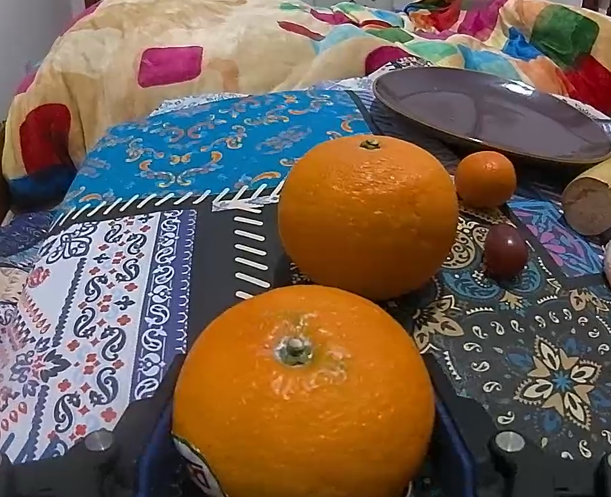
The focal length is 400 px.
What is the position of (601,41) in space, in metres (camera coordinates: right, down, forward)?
(0.560, -0.397, 0.535)

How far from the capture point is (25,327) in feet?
0.444

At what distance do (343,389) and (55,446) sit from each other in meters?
0.095

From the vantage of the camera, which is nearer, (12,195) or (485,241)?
(485,241)

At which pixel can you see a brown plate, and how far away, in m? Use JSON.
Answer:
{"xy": [492, 114], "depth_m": 0.290}

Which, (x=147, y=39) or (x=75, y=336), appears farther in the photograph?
(x=147, y=39)

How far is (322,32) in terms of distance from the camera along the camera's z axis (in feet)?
2.185

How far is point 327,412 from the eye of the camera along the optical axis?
0.069 m

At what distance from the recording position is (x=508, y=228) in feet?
0.527

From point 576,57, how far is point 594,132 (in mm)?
536

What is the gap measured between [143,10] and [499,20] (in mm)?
758

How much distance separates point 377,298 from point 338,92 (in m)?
0.234

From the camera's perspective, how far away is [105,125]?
0.495 meters

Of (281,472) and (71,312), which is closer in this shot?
(281,472)

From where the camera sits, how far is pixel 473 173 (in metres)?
0.188

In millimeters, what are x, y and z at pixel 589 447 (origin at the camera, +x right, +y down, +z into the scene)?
(90, 62, 93)

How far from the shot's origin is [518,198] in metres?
0.208

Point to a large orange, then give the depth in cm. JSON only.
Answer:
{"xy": [302, 406], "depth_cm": 7.0}

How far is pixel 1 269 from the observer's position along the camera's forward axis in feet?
0.984
